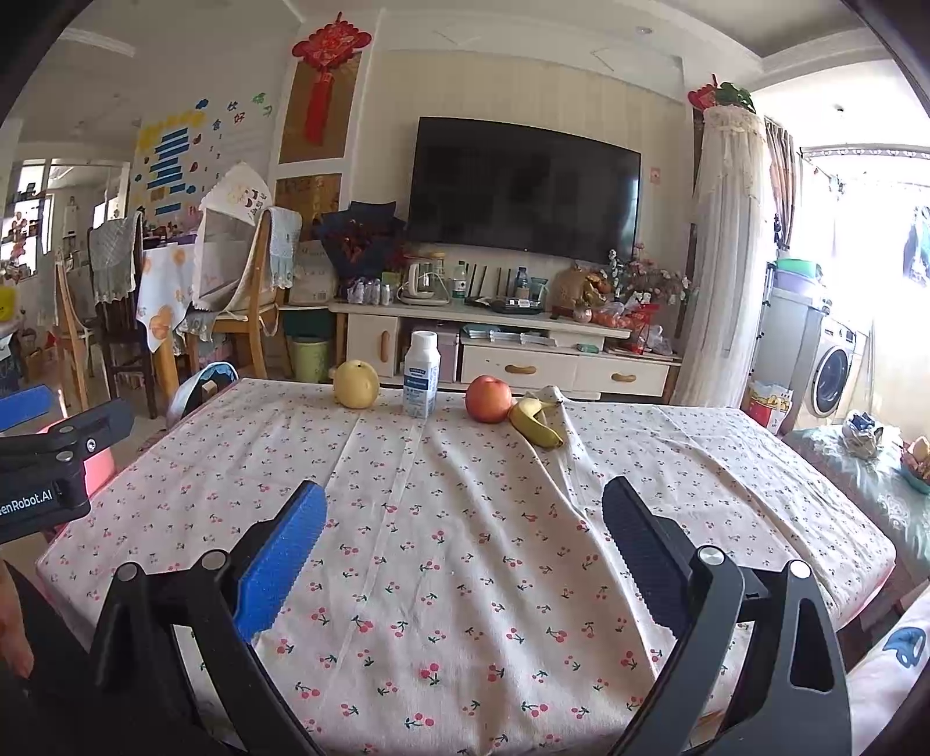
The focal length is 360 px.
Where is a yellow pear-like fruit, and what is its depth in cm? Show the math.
Pixel: (356, 379)
Opposite edges: (353, 361), (358, 409)
Size in the image = sqrt((358 - 353)**2 + (409 - 361)**2) = 48 px
True size ~ 8.0 cm
Distance from the camera = focal length * true size / size in the image = 360 * 8.0 / 48 = 60.0 cm
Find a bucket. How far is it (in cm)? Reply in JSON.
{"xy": [308, 353], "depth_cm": 168.8}
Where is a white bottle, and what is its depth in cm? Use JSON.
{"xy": [421, 363], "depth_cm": 54.9}
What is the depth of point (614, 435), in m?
0.57
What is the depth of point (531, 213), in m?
1.68
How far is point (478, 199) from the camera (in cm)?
164.6
